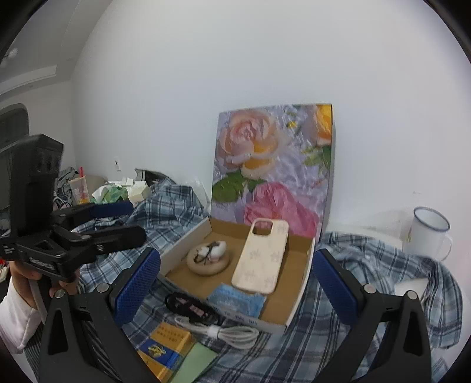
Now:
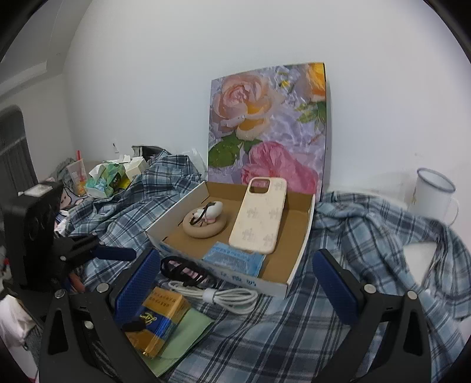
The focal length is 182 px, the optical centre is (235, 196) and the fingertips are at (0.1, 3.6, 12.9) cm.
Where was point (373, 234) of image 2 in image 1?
[367, 277]
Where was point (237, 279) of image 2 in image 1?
[240, 318]
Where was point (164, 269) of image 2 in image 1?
[170, 304]
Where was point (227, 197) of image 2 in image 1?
[230, 235]
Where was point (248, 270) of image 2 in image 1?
[250, 311]
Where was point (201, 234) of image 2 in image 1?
[204, 272]
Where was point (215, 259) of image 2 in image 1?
[219, 299]
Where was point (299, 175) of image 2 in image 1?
[300, 216]
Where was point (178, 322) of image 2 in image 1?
[185, 355]
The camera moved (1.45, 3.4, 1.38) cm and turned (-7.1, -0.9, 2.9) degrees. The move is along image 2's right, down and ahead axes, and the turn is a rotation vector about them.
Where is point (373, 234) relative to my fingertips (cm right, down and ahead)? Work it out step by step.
Match in image 1: (367, 277)
Lens distortion: too large to triangulate
Depth by eye ≈ 19.6 cm
Right of the camera ≈ 19.4 cm
Down from the camera ≈ 5.2 cm
From the fingertips = (right, down, depth) - fingertips = (19.4, 5.2, 19.6) - (0.1, 3.6, 12.9) = (19.3, 1.6, 6.7) cm
Would the fingertips close on that exact spot? no
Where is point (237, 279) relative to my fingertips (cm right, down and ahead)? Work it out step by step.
Match in image 1: (240, 318)
Lens distortion: too large to triangulate
Depth by eye ≈ 20.3 cm
Right of the camera ≈ 0.3 cm
Down from the camera ≈ 9.9 cm
From the fingertips = (right, down, depth) - fingertips = (0.3, 9.9, 20.3) - (0.1, 3.6, 12.9) = (0.2, 6.3, 7.4) cm
Would the fingertips close on that exact spot? no
